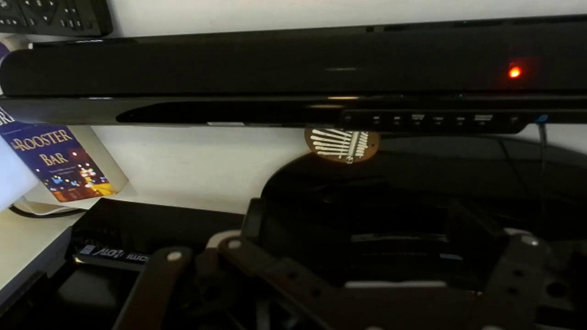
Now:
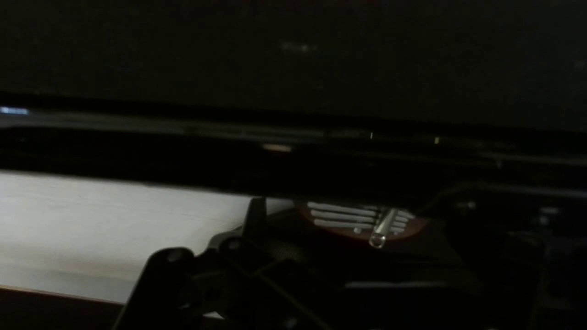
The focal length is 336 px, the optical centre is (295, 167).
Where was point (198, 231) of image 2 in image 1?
[260, 170]
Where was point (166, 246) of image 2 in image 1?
[242, 182]
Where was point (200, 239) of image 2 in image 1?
[261, 176]
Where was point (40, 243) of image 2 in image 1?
[171, 186]
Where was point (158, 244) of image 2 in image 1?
[238, 183]
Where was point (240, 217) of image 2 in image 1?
[283, 159]
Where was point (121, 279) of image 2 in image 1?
[215, 209]
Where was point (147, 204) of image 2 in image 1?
[232, 154]
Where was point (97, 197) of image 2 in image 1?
[205, 152]
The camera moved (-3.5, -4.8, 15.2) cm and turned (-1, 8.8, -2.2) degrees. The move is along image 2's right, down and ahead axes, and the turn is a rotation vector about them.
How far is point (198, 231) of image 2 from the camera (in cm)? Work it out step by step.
In image 1: (260, 170)
Lens distortion: small
With the camera's turn undone = (260, 170) rotated by (1, -8.8, 2.2) degrees = (207, 162)
Disparity in y = 162 - 231 = -69 px
Pixels from centre = 162 - 167 = -5 px
Depth = (focal length × move down - pixels from centre × move ahead) / disparity = (336 × (-4.8) - (-5) × 15.2) / (-69) = (-1612.8 - (-76)) / (-69) = -1536.8 / (-69) = 22.3 cm
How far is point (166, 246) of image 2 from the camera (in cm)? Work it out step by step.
In image 1: (242, 182)
Lens distortion: small
With the camera's turn undone = (242, 182) rotated by (1, -8.8, 2.2) degrees = (187, 173)
Disparity in y = 173 - 246 = -73 px
Pixels from centre = 173 - 167 = 6 px
Depth = (focal length × move down - pixels from centre × move ahead) / disparity = (336 × (-4.8) - 6 × 15.2) / (-73) = (-1612.8 - 91.2) / (-73) = -1704 / (-73) = 23.3 cm
